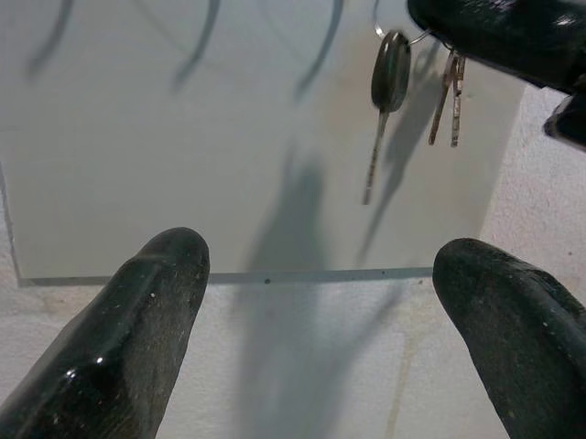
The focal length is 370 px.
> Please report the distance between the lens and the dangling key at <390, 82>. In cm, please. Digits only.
17.2
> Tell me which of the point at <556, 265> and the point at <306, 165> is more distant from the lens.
point at <556, 265>
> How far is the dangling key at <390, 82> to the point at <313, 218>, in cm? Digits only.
9.7
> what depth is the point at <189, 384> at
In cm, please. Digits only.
27.5
